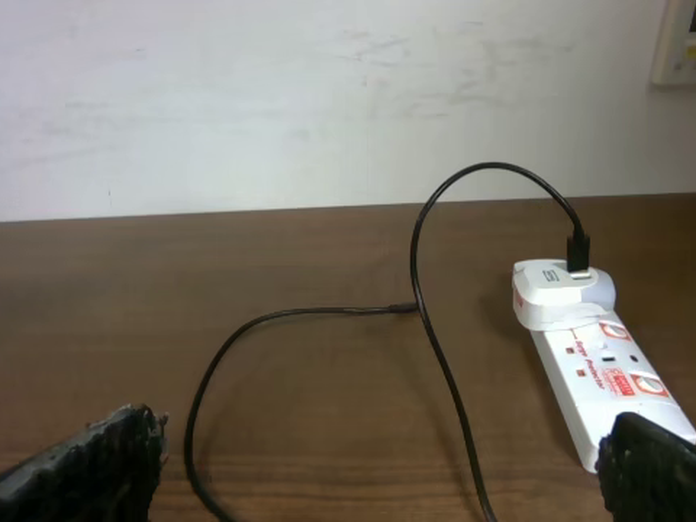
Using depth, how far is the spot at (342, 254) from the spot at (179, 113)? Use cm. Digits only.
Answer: 27
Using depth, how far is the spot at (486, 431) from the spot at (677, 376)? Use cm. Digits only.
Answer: 15
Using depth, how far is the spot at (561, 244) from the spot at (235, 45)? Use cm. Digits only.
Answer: 43
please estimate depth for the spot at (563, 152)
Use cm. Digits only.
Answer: 57
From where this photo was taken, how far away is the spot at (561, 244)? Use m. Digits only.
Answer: 0.50
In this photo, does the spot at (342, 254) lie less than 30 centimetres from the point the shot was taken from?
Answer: No
